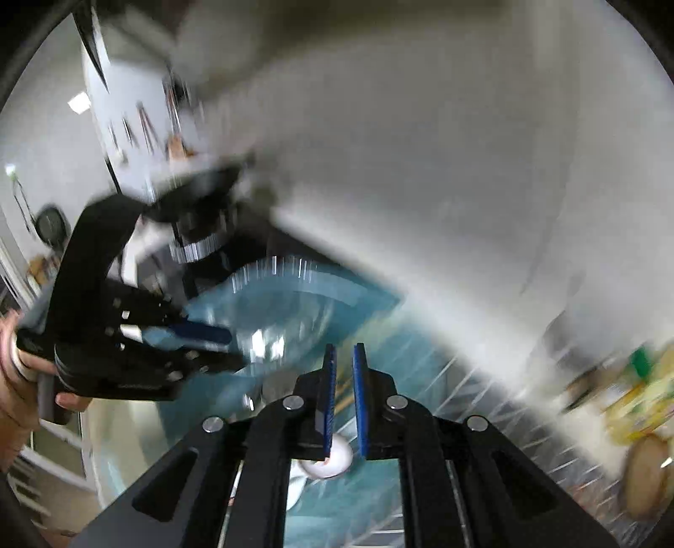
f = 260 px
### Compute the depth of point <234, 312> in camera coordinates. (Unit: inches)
11.5 inches

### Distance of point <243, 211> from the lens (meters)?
0.742 meters

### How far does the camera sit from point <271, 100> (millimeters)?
491 millimeters

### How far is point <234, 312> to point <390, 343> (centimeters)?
20.0 centimeters

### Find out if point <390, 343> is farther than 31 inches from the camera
No

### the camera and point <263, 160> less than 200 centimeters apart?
Yes

